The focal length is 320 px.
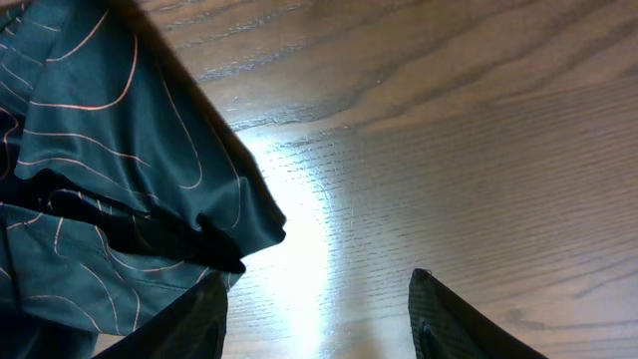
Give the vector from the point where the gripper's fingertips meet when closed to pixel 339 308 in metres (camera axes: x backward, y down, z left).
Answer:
(-0.160, 0.068, -0.019)

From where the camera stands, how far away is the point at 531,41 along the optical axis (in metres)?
0.164

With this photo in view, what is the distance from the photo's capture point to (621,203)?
0.706ft

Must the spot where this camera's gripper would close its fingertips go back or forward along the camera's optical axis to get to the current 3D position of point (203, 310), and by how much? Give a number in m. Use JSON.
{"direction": "back", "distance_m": 0.017}

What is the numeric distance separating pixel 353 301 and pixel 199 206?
140 millimetres

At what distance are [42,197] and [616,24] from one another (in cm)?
32.8

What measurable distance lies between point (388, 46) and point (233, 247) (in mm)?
154

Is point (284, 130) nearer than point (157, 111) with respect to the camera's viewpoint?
No

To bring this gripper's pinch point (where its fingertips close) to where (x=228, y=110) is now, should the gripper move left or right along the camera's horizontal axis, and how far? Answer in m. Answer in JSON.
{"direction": "left", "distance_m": 0.047}

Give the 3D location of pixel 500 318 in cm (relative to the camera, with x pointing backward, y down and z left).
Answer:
(-26.7, 11.7, -15.4)

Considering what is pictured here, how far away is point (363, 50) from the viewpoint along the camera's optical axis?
16.4cm

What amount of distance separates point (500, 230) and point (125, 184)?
0.791 ft

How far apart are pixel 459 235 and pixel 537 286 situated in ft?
0.298

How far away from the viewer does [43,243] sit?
0.201 meters

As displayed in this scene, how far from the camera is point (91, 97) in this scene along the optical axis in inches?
6.09

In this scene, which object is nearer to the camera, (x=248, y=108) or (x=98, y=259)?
(x=248, y=108)

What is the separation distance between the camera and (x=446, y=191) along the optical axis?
206 mm

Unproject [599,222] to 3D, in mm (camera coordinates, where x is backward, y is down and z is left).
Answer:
(-223, 31, -197)

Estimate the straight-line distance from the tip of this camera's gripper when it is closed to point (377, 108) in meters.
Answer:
0.116

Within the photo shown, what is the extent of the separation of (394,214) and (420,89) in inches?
3.23

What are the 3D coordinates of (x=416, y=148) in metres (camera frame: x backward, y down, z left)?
(-0.191, -0.018, -0.059)

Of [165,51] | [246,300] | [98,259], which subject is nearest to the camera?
[165,51]

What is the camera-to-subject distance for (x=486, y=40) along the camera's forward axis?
164mm

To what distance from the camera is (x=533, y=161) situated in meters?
0.198

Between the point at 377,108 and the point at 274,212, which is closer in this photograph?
the point at 377,108

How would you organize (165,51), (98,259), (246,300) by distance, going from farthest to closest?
(246,300)
(98,259)
(165,51)

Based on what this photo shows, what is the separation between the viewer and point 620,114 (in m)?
0.185
